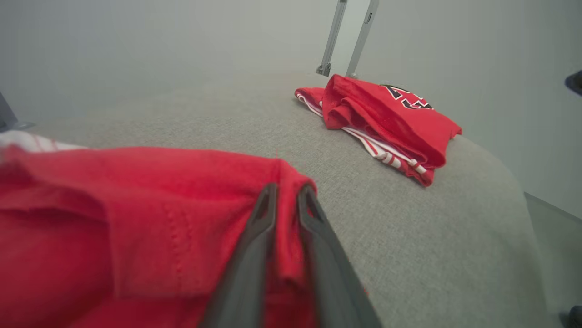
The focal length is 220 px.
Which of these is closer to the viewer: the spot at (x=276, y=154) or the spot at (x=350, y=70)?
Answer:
The spot at (x=276, y=154).
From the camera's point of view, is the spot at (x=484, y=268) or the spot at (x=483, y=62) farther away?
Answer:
The spot at (x=483, y=62).
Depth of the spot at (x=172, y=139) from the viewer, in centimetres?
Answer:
Around 21.2 centimetres.
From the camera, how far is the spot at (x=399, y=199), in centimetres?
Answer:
Around 22.4 centimetres.
